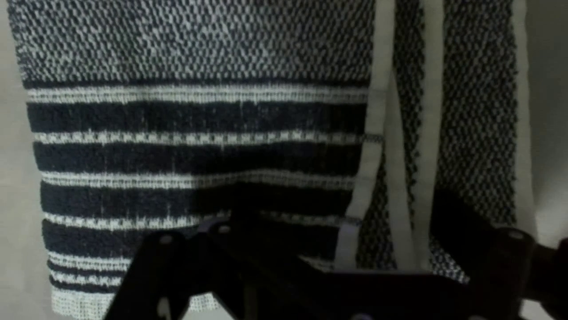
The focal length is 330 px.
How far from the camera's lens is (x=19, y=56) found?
0.15 meters

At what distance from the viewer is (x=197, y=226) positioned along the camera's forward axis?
151 millimetres

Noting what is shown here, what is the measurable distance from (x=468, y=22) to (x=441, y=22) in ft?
0.04

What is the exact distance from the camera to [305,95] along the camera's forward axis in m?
0.14

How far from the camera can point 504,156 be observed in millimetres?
152

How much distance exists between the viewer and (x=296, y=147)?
14.6 cm

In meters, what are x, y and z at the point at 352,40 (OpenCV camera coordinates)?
(0.030, -0.053, 0.142)

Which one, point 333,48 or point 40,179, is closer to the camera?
point 333,48

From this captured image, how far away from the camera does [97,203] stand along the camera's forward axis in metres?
0.15

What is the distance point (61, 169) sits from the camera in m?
0.15

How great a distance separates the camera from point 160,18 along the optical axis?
14.0 cm

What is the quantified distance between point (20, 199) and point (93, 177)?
0.10 metres

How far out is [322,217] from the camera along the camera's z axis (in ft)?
0.49

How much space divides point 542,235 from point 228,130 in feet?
0.56

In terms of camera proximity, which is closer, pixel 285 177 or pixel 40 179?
pixel 285 177

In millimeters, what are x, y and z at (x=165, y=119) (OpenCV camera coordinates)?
(-53, -19, 145)

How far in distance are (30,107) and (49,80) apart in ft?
0.06

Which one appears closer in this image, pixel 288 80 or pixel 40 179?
pixel 288 80

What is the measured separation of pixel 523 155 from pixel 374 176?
7.0 centimetres

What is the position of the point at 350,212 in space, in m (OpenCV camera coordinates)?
(0.031, 0.023, 0.149)

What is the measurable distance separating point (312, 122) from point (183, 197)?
6.9 cm
